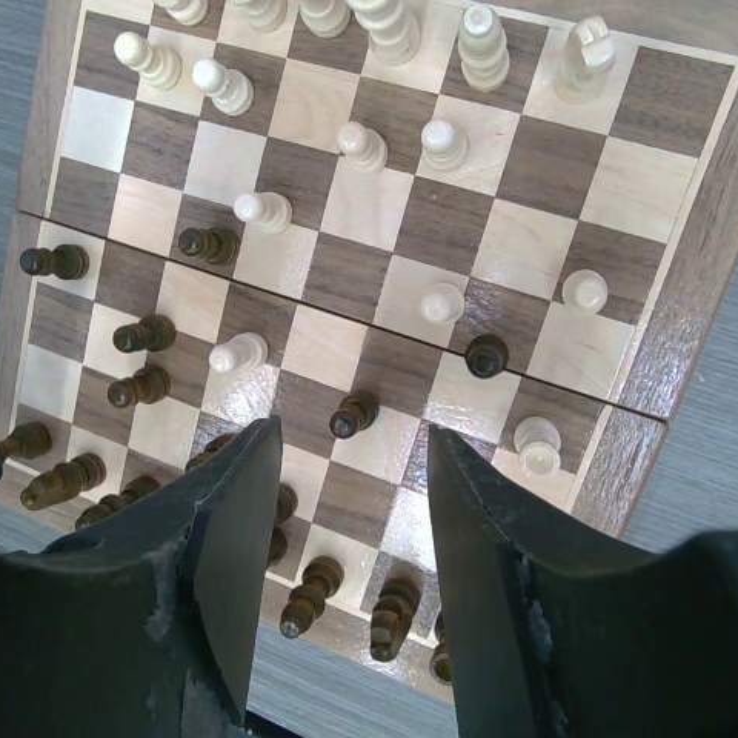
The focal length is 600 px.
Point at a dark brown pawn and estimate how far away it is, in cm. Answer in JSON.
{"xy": [71, 477], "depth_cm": 25.8}
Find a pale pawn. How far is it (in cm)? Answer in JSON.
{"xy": [160, 65], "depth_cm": 23.0}
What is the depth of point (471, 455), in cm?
12.1
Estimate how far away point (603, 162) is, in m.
0.207
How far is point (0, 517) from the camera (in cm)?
32.9
